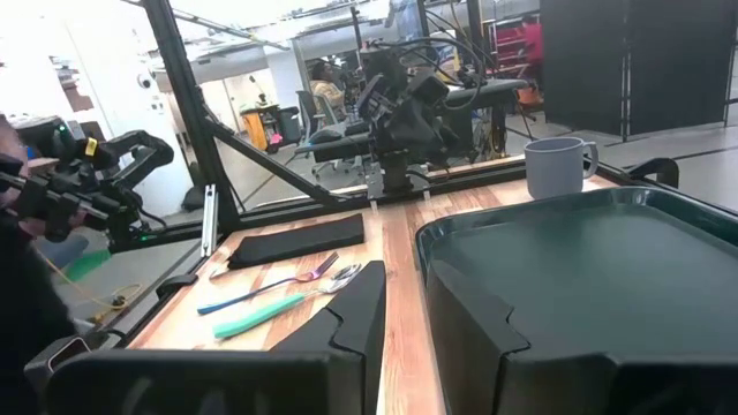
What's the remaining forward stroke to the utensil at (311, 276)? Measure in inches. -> I'd say 14.5 inches.
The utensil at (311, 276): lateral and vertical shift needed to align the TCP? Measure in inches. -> 3.7 inches to the left and 8.6 inches down, then it's aligned.
